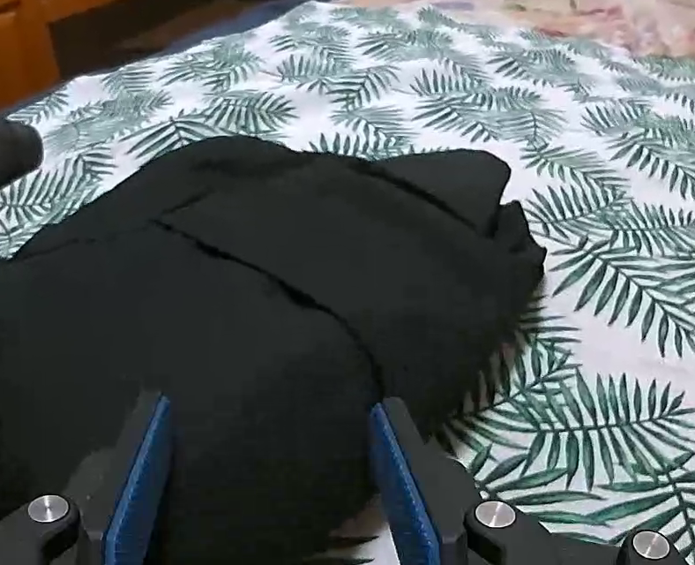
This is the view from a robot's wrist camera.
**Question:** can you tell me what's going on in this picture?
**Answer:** a gripper with blue-padded jaws is reaching toward a crumpled piece of black fabric lying on a white sheet with green leaves.

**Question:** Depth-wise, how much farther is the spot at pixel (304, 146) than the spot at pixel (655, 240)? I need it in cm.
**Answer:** 12.9 cm.

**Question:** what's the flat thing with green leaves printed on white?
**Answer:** a leaf-patterned bed sheet

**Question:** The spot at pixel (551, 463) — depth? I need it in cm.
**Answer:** 22.4 cm.

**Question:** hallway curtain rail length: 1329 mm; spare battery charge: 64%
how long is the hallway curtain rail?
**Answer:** 1329 mm

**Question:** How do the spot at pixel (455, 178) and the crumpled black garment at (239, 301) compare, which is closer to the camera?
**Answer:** The crumpled black garment at (239, 301).

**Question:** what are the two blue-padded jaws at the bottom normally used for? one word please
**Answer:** gripping

